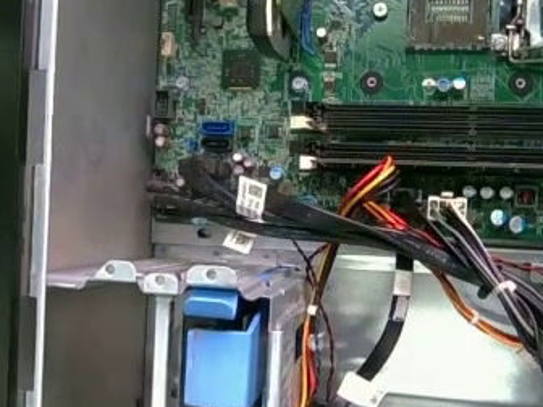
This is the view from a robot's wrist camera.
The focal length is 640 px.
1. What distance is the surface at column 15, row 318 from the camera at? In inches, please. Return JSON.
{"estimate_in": 8.2}
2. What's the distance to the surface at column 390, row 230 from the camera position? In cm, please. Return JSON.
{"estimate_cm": 28.2}
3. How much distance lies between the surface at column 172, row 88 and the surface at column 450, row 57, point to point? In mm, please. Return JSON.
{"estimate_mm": 150}
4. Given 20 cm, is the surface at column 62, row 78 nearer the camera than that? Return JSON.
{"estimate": false}
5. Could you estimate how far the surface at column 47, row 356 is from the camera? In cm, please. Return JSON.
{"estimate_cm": 25.7}
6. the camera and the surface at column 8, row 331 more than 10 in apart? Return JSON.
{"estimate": false}
